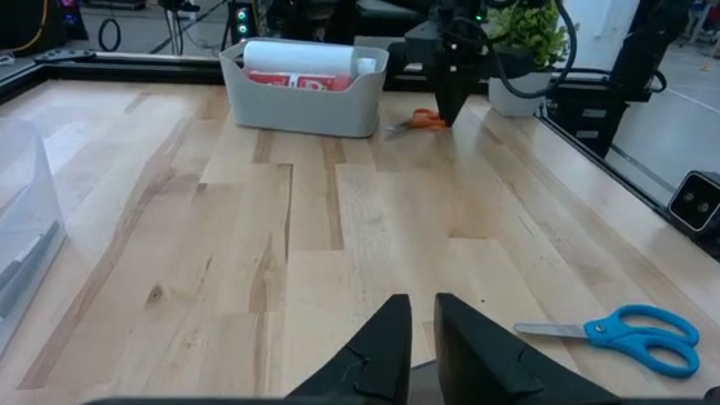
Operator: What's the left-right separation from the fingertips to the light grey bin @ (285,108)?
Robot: 13.2 cm left
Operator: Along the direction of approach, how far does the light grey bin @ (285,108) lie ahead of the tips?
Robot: 42.8 cm
